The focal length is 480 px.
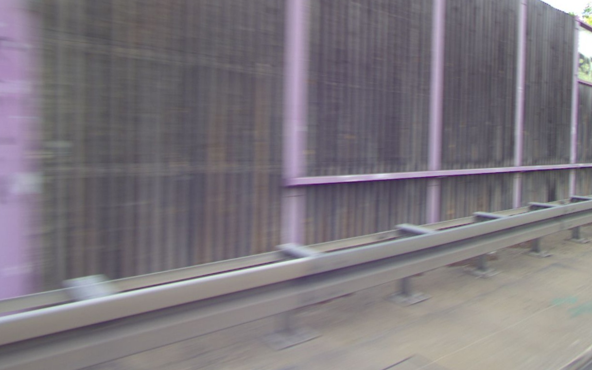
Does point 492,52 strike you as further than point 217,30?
Yes

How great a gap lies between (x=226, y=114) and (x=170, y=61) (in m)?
0.54

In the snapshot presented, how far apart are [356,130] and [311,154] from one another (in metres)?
0.57

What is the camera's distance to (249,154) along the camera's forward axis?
372 cm

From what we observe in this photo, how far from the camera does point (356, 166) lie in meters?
4.49

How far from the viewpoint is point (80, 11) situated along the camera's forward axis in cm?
277

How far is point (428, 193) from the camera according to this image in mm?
5250

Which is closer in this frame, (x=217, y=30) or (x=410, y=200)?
(x=217, y=30)

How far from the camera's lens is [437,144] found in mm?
5281

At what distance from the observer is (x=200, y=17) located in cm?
330

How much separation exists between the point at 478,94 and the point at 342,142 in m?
2.38

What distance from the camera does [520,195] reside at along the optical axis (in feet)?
21.6

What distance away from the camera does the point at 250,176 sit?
3.76 m

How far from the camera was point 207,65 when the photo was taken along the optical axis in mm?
3380

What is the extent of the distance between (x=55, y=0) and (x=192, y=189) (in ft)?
4.60

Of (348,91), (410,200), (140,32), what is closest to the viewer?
(140,32)

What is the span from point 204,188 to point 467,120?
3.51 meters

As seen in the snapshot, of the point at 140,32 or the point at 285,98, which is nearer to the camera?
the point at 140,32

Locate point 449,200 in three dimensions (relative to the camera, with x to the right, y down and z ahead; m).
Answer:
(1.75, 0.17, 5.46)

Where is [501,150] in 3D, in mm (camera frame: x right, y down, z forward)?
(2701, -432, 6214)

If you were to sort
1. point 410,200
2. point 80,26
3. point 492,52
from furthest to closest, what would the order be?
1. point 492,52
2. point 410,200
3. point 80,26

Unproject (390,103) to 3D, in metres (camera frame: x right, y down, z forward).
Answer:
(0.93, -0.77, 4.68)

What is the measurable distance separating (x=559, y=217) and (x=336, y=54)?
3412mm
